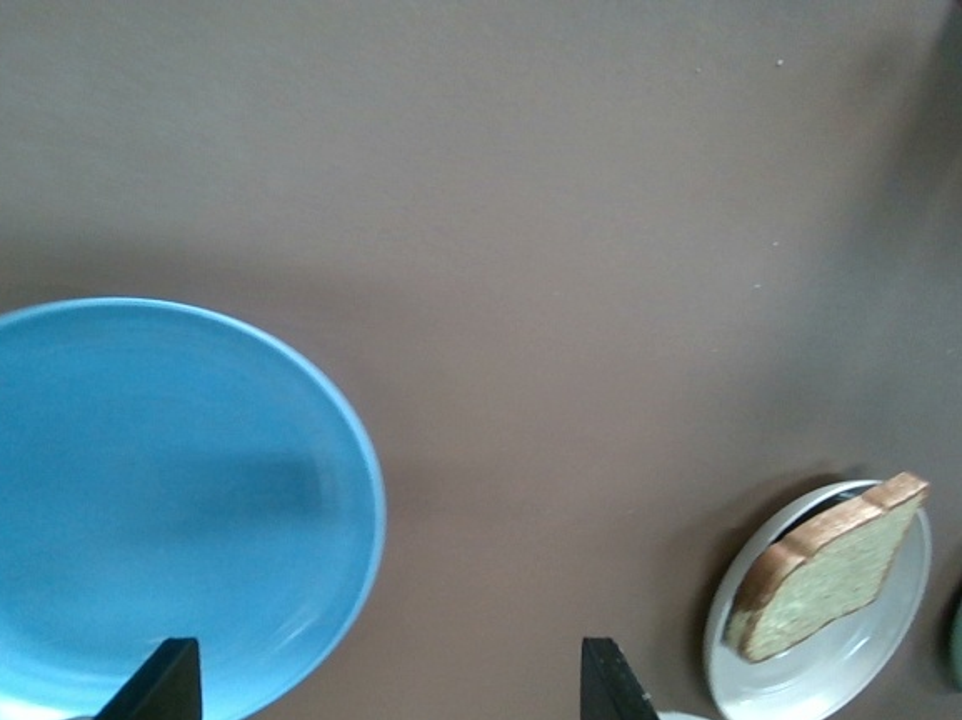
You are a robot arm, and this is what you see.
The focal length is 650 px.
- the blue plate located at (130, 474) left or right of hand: Left
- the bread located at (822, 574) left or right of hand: Right
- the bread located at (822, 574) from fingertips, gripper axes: Right 24.5 cm, down 5.8 cm and forward 21.9 cm
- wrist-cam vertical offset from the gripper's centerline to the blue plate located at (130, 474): Up 2.6 cm
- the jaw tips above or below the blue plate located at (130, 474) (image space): Below
